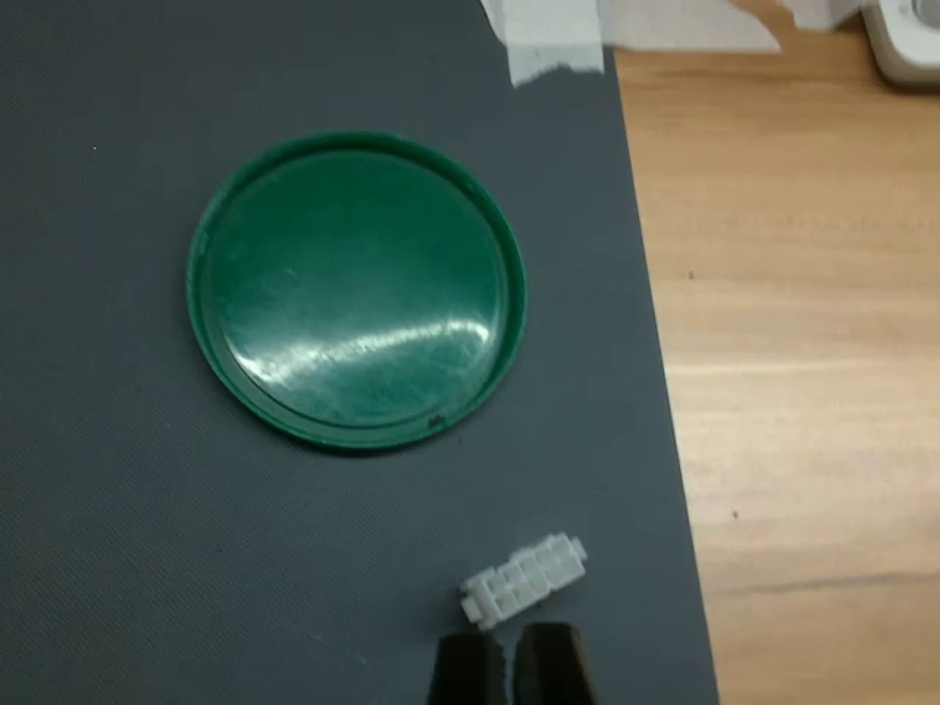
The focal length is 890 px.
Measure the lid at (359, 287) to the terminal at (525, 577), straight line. 8.7 cm
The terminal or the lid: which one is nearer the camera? the terminal
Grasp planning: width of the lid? 8.7 cm
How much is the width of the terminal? 1.1 cm
